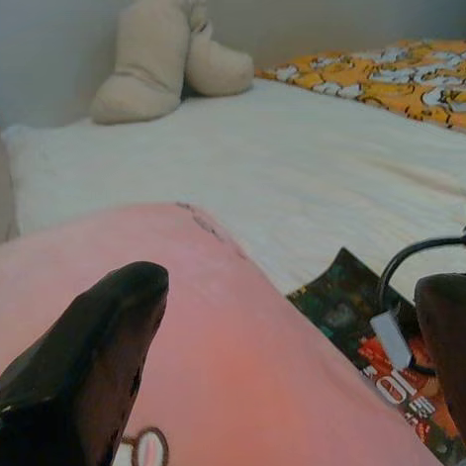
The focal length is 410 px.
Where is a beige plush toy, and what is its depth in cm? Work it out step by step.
Position in the image: (167, 46)
Edge pixels: (116, 61), (251, 61)
Size in pixels = 251 − 116 = 135 px
Actual size ≈ 36.7 cm
Depth = focal length × actual size / size in pixels = 410 × 36.7 / 135 = 111.5 cm
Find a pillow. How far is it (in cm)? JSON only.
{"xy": [246, 393], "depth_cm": 19.4}
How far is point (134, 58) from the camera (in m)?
1.030
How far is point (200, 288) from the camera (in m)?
0.258
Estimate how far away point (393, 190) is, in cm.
61.5
